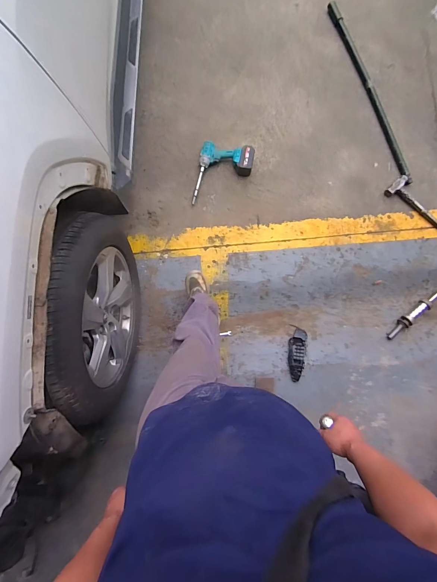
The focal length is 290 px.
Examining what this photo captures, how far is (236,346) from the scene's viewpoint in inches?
55.23

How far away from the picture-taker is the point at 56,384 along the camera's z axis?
29.52 inches

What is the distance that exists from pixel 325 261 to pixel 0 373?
1319 mm

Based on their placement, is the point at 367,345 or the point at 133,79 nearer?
the point at 133,79

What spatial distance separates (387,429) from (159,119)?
6.065 ft

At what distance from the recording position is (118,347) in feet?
3.775

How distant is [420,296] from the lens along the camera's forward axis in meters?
1.449

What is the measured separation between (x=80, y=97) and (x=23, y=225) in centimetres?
45.8

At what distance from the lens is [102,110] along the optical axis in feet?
3.048

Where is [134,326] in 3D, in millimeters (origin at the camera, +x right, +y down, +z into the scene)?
(-380, 159, 1329)

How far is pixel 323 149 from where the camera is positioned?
143.8 centimetres

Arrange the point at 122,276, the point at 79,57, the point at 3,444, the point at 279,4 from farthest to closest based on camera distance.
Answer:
the point at 279,4, the point at 122,276, the point at 79,57, the point at 3,444

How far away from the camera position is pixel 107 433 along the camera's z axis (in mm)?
1286

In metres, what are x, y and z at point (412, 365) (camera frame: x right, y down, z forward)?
(0.931, 0.359, 1.415)

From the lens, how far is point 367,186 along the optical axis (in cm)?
144.5

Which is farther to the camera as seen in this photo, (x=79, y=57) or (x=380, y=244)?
(x=380, y=244)

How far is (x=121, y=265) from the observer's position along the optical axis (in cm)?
118.1

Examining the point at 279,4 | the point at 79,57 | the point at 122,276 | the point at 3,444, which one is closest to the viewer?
the point at 3,444

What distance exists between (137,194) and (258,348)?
950mm

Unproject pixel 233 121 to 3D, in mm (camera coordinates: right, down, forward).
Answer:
(77, -849, 1472)

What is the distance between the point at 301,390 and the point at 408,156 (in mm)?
1251

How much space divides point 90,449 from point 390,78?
2.227 m
